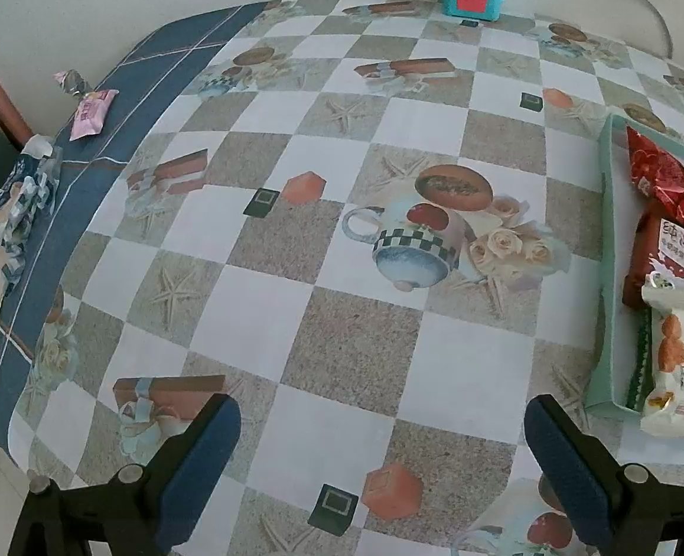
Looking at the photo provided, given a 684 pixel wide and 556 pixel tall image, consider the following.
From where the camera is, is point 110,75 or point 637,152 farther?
point 110,75

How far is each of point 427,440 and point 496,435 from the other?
36 millimetres

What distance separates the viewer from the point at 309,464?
0.172 meters

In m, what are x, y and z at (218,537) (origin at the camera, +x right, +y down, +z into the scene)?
(-0.075, 0.143, 0.158)

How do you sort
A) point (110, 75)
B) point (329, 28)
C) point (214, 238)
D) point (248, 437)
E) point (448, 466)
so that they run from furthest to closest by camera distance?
point (110, 75) > point (329, 28) > point (214, 238) > point (248, 437) > point (448, 466)

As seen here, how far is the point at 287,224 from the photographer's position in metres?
0.242

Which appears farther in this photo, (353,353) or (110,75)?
(110,75)

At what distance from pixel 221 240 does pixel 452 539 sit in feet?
0.765

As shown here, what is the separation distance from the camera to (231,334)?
0.214 metres

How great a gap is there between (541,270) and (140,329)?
0.878ft

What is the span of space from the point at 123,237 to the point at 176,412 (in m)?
0.162

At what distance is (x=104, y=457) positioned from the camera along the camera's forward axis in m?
0.189

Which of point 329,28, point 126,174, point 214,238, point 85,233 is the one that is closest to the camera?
point 214,238

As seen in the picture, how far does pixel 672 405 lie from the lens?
11.3cm

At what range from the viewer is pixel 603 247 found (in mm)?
190

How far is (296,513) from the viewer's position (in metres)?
0.161

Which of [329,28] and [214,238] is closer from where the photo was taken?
[214,238]

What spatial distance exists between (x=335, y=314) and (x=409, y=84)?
0.222m

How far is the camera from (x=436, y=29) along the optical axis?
13.38 inches

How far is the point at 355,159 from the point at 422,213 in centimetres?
6.9

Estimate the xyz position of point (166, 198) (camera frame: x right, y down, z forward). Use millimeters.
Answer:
(-149, -68, 278)

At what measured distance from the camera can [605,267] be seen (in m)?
0.181

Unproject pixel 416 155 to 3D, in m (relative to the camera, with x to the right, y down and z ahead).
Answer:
(0.053, -0.090, 0.252)
